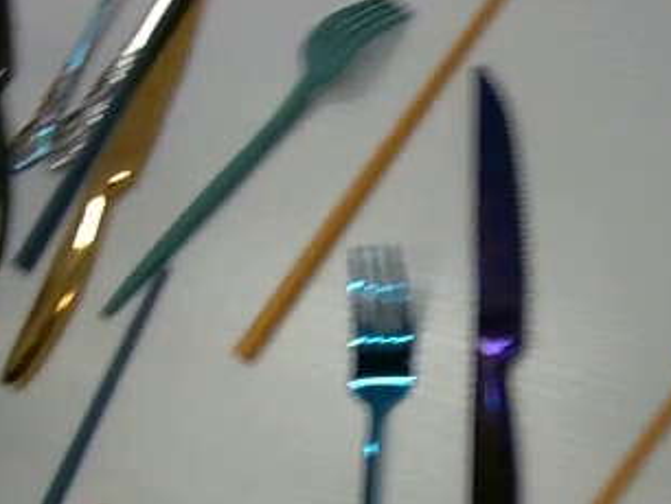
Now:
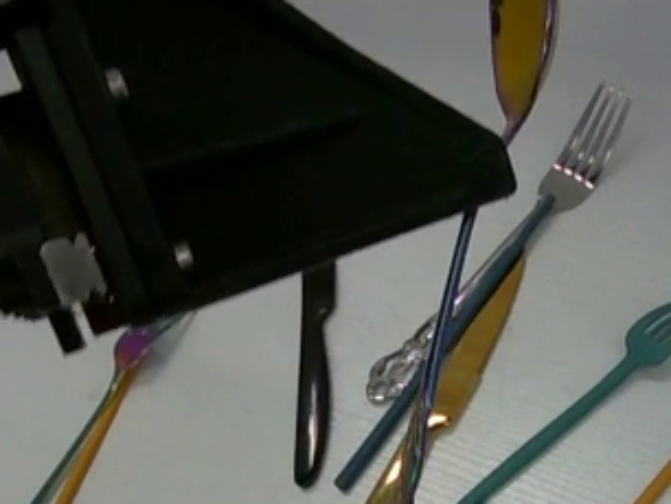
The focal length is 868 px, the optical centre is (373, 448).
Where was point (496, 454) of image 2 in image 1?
[176, 209]
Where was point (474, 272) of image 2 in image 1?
[150, 11]
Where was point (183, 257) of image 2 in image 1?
moved
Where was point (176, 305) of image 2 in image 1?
moved
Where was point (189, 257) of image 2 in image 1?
moved
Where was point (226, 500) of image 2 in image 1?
out of view
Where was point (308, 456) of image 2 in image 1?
out of view
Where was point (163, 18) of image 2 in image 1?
out of view
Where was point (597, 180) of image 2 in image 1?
out of view
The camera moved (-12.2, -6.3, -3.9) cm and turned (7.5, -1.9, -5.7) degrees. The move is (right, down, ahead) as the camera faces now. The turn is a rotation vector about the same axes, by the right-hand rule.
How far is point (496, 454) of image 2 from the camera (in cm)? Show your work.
In image 1: (176, 209)
Lens distortion: small
Without the rotation = (176, 209) rotated by (-7.5, 1.9, 5.7) degrees = (229, 312)
Shift in x = 229 − 496 = -267 px
Pixels from centre = 229 − 373 = -144 px
Depth = (focal length × move right − pixels from centre × move ahead) / shift = (868 × (-12.2) − (-144) × (-3.9)) / (-267) = (-10589.6 − 561.6) / (-267) = -11151.2 / (-267) = 41.8 cm
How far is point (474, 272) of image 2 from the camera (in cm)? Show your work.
In image 1: (150, 11)
Lens distortion: small
Without the rotation = (150, 11) rotated by (-7.5, 1.9, 5.7) degrees = (228, 131)
Shift in x = 228 − 474 = -246 px
Pixels from centre = 228 − 373 = -145 px
Depth = (focal length × move right − pixels from centre × move ahead) / shift = (868 × (-12.2) − (-145) × (-3.9)) / (-246) = (-10589.6 − 565.5) / (-246) = -11155.1 / (-246) = 45.3 cm
